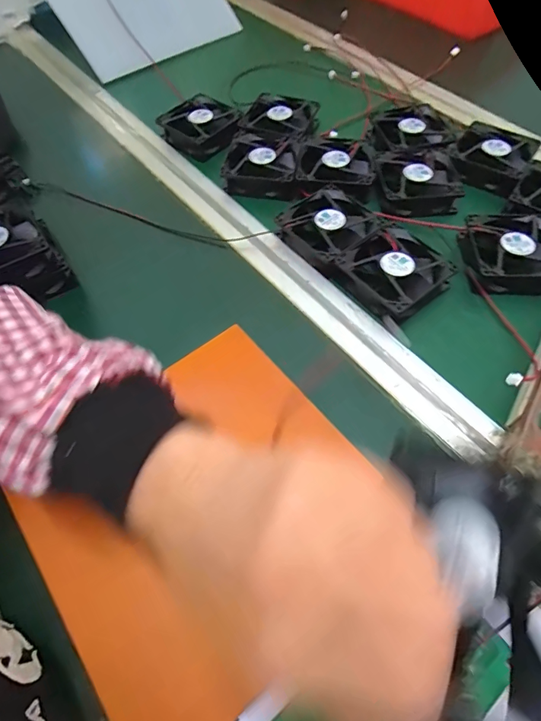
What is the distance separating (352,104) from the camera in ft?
1.705

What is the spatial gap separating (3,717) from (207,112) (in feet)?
1.824

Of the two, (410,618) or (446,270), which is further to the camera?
(446,270)

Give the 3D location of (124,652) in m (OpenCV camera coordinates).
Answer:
(-0.078, 0.155, 0.216)

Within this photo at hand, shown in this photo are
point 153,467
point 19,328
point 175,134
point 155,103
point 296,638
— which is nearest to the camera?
point 296,638

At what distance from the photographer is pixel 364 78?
0.561 meters

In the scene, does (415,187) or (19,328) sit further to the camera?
(415,187)

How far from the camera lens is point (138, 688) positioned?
212mm

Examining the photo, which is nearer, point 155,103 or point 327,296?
point 327,296

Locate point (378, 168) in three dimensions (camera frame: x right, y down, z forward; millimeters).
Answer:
(117, -208, 441)

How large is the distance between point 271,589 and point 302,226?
350 millimetres

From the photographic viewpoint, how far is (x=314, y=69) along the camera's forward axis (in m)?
0.576

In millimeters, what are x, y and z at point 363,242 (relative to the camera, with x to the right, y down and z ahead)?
(88, -111, 386)

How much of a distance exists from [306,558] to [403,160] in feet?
1.474

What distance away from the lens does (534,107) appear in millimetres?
1531

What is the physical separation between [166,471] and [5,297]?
15.0cm

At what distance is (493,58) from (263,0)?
0.428 m

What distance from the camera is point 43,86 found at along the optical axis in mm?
641

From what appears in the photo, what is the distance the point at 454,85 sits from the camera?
2.158ft

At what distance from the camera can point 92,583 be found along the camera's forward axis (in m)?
0.222

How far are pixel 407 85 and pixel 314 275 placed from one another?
36.1 centimetres

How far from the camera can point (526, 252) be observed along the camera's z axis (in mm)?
369

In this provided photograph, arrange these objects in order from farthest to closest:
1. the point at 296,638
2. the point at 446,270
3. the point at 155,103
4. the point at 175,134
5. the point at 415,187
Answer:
the point at 155,103 → the point at 175,134 → the point at 415,187 → the point at 446,270 → the point at 296,638
